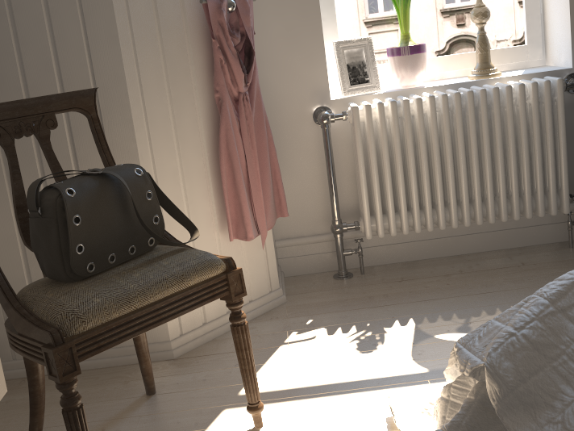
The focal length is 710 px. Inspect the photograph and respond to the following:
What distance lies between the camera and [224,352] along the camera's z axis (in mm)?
2305

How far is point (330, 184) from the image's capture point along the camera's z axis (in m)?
2.75

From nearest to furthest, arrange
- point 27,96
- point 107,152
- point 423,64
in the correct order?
point 107,152 < point 27,96 < point 423,64

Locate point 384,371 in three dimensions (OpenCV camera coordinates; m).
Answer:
(0.28, 0.44, 2.05)

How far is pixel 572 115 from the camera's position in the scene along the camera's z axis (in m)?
2.82

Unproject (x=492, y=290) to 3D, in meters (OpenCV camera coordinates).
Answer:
(0.72, 0.26, 2.53)

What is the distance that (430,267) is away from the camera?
2835mm

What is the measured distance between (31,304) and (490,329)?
0.97 meters

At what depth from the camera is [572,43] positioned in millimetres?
2755

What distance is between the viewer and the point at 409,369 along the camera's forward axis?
2046mm

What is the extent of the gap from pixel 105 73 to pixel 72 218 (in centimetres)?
70

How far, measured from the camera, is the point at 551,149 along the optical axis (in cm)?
269

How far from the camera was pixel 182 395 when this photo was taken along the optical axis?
2.06m

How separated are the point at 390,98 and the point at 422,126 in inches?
6.3

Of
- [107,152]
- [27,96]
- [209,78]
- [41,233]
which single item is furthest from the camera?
[209,78]

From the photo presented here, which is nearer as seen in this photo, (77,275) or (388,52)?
(77,275)

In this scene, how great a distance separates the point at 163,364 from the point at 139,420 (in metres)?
0.33

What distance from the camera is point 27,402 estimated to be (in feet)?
7.00

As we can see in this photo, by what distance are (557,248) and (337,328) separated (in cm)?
106

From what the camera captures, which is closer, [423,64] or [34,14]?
[34,14]

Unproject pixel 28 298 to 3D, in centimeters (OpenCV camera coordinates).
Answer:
(-57, 18, 158)

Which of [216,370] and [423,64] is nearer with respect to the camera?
[216,370]

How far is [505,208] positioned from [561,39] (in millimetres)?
734
